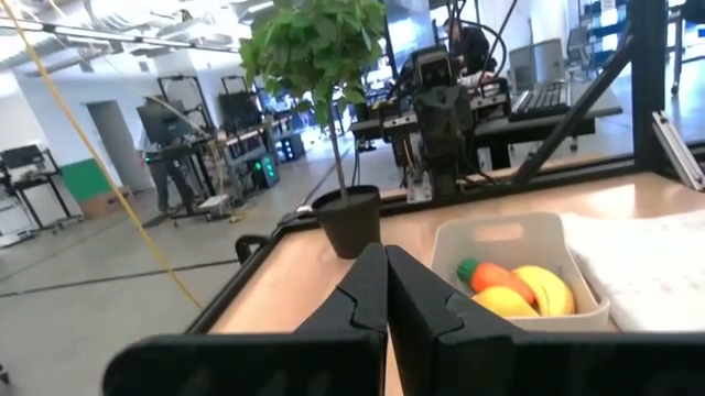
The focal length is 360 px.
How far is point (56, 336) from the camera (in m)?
2.44
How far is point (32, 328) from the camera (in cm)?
264.2
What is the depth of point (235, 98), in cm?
487.4
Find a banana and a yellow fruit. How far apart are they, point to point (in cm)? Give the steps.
Banana: at (548, 288), depth ≈ 35.5 cm
Yellow fruit: at (501, 299), depth ≈ 34.3 cm
Gap in the image plane ≈ 5.2 cm
Depth gap = 35.5 − 34.3 = 1.2 cm
Straight-line distance = √(gap in the image plane² + depth gap²) = √(5.2² + 1.2²) = 5.3 cm
